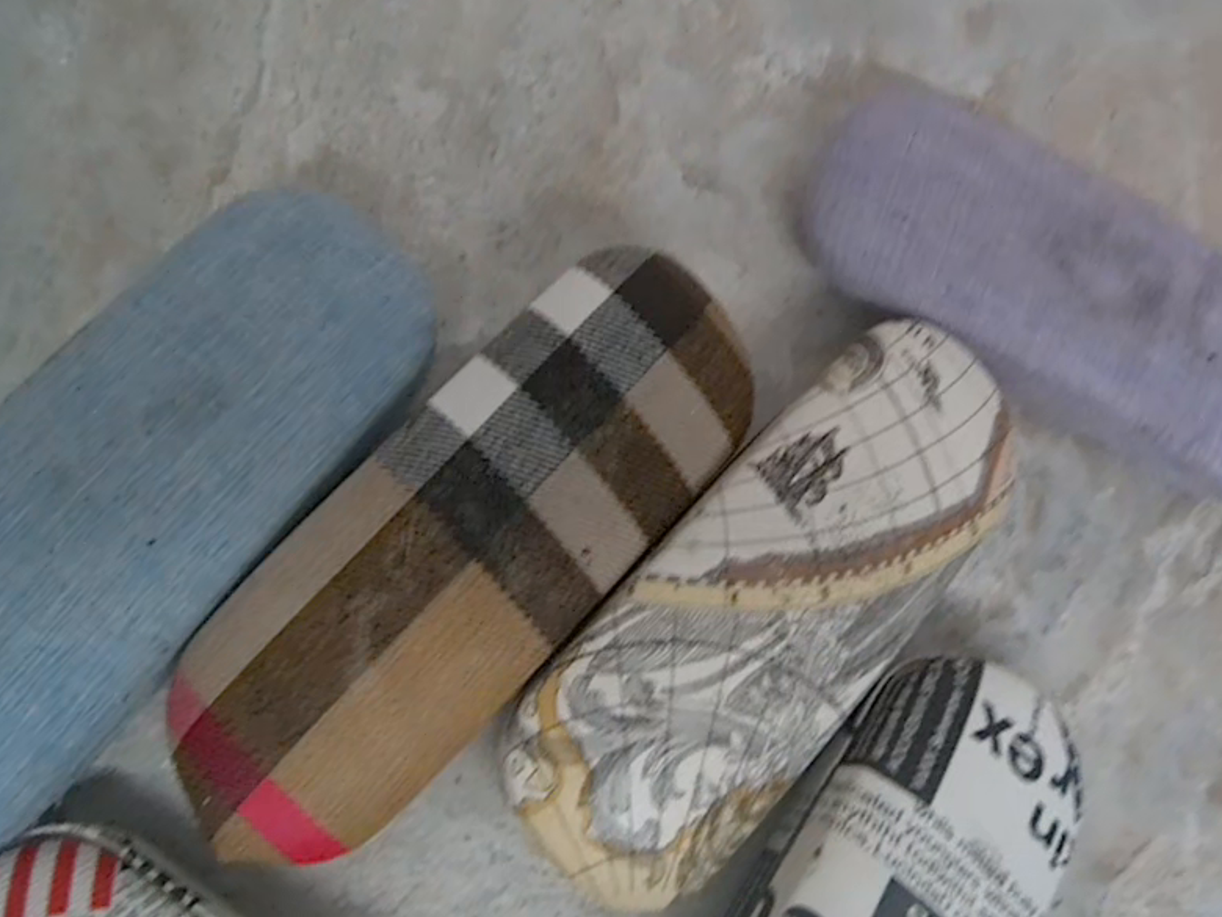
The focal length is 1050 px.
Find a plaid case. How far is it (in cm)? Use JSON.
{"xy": [389, 627], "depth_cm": 22.3}
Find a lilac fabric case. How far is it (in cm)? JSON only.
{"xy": [964, 228], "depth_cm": 28.2}
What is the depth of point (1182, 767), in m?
0.293
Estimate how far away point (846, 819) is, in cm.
23.5
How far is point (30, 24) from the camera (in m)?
0.274
